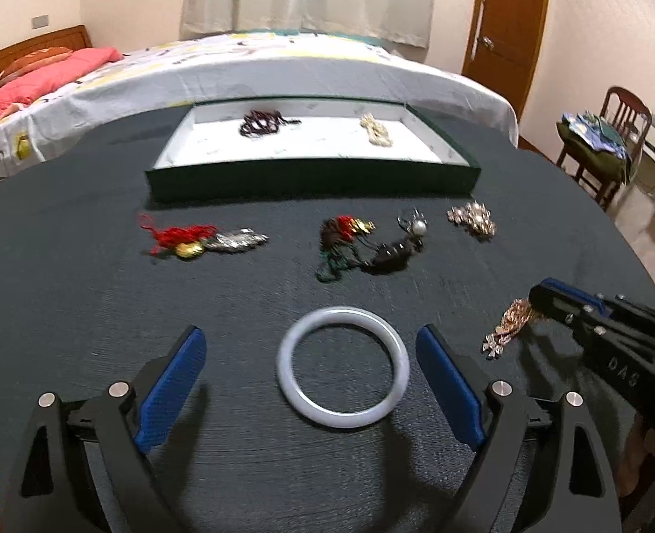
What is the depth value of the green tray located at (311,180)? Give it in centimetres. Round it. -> approx. 24 cm
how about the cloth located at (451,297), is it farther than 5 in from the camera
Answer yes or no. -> yes
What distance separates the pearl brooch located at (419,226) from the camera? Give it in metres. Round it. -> approx. 0.22 m
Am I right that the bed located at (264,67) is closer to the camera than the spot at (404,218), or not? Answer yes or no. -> no
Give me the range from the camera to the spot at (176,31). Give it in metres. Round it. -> approx. 1.23 m
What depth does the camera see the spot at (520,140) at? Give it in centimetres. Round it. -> approx. 214 cm
